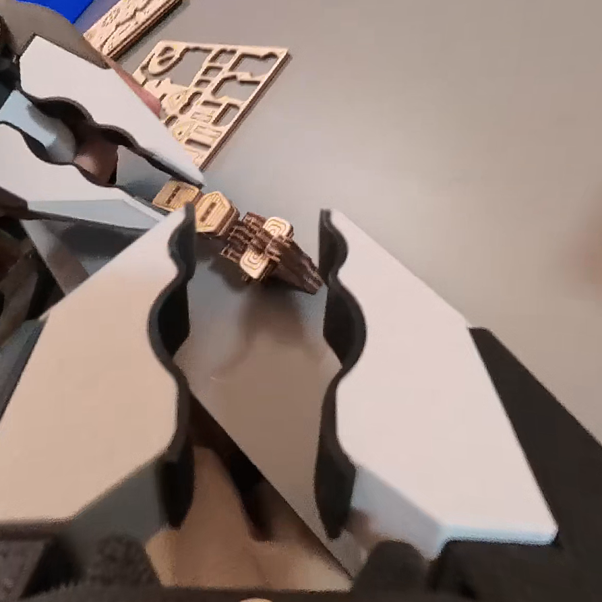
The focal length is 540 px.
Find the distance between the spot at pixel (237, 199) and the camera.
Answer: 0.266 m.
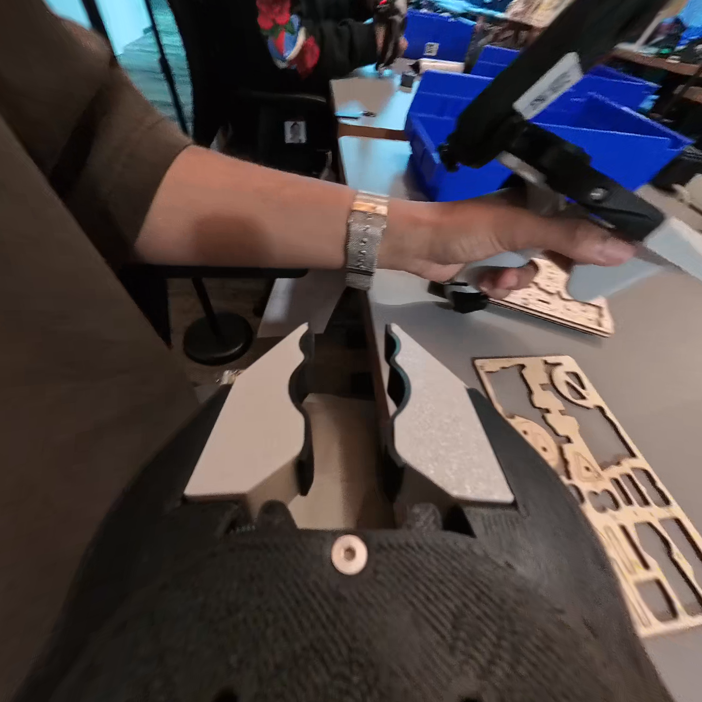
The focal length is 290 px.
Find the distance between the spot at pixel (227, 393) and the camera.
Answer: 0.090 m.
